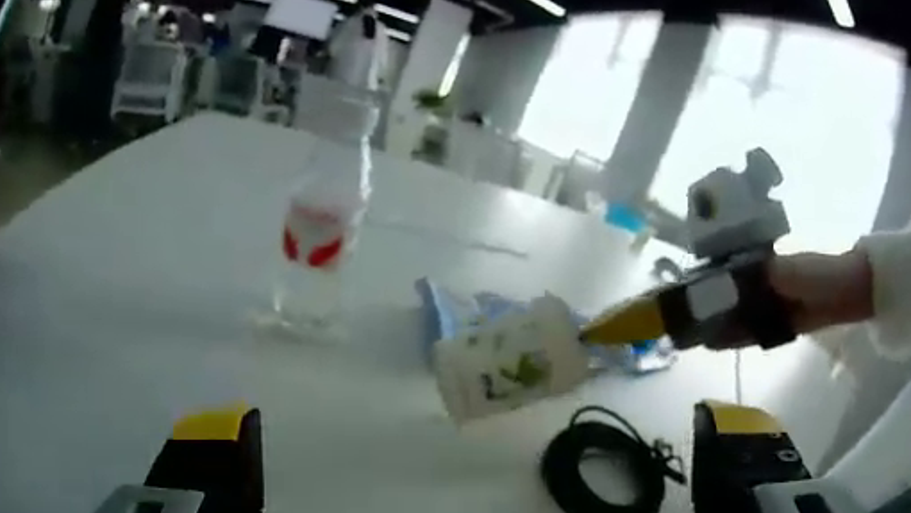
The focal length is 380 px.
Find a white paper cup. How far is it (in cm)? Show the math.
Pixel: (524, 356)
Edge pixels: (439, 391), (578, 334)
Span in pixels = √((578 - 439)² + (391 - 334)²) = 150 px
True span ≈ 8.7 cm
Depth = focal length · true span / span in pixels = 380 · 8.7 / 150 = 22.0 cm
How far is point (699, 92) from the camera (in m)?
2.418
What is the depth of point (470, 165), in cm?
174.8
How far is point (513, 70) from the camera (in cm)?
476.2
